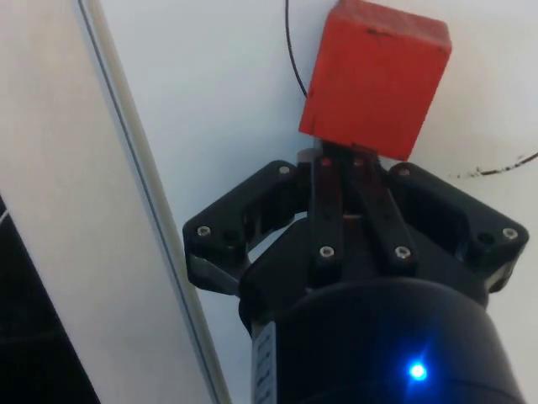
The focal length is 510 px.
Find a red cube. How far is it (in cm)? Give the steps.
Pixel: (383, 56)
Opposite edges: (316, 63), (434, 94)
Size in pixels = √((434 - 316)² + (94 - 63)²) = 122 px
Physical size ≈ 4.4 cm
Depth = focal length × physical size / size in pixels = 510 × 4.4 / 122 = 18.4 cm
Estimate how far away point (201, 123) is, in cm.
28.9
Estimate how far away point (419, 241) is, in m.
0.145
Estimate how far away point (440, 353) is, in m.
0.103
